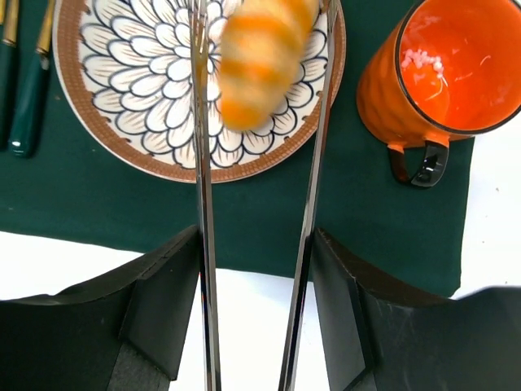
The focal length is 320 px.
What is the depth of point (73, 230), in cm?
25.2
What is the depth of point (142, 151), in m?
0.232
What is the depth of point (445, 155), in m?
0.194
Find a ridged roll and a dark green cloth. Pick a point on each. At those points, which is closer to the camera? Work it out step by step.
Ridged roll: pixel (260, 66), depth ≈ 21.4 cm
Dark green cloth: pixel (245, 221), depth ≈ 25.8 cm
Compare the depths: 21.4 < 25.8
Closer to the camera: ridged roll
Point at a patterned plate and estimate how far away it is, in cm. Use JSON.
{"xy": [123, 90], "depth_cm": 24.6}
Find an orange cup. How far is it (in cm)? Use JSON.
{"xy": [431, 81], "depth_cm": 25.4}
